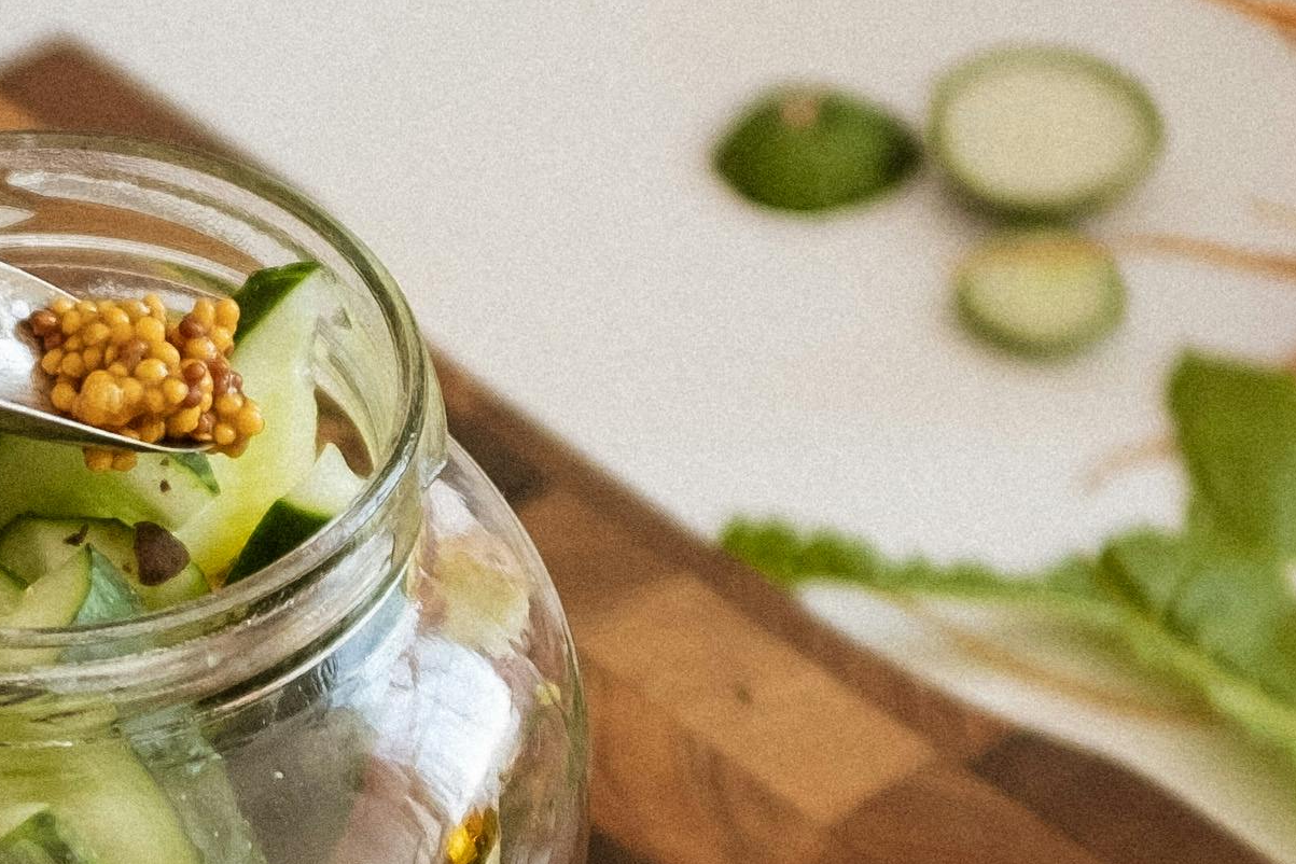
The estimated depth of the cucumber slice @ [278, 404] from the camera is 63.7 cm.
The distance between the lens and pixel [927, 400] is 82.8 cm.
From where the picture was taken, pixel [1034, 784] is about 73.7 cm away.
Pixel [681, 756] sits 74.6 cm from the camera.
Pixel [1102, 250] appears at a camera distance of 84.4 cm.
